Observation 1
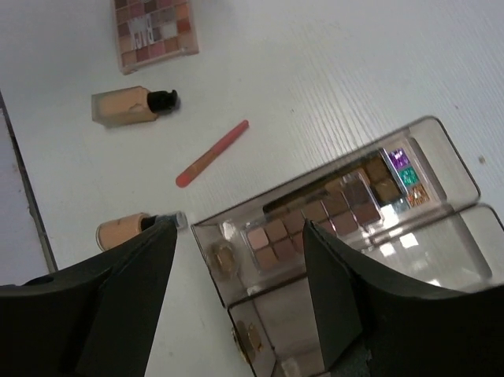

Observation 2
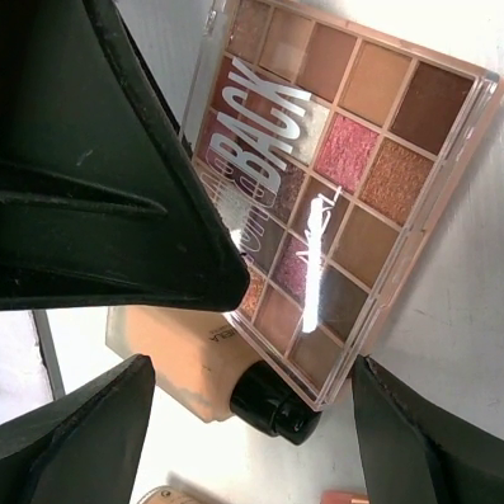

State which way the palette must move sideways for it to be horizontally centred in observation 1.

right

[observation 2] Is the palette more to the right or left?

right

